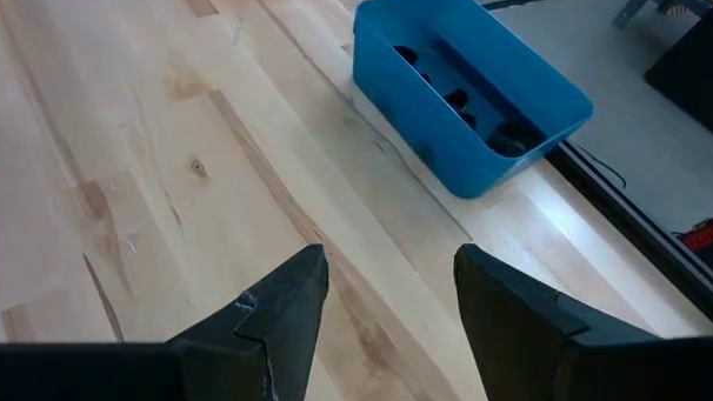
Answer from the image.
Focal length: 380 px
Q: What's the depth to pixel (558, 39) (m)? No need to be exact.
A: Somewhere near 2.15m.
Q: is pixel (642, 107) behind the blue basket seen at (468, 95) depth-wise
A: yes
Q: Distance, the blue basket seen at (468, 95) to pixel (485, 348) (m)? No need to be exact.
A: About 0.30m, straight-line.
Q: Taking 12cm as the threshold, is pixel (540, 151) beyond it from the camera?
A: yes
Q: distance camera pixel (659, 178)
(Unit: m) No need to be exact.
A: The camera is 1.68m from pixel (659, 178).
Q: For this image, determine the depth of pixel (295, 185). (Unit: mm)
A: 286mm.
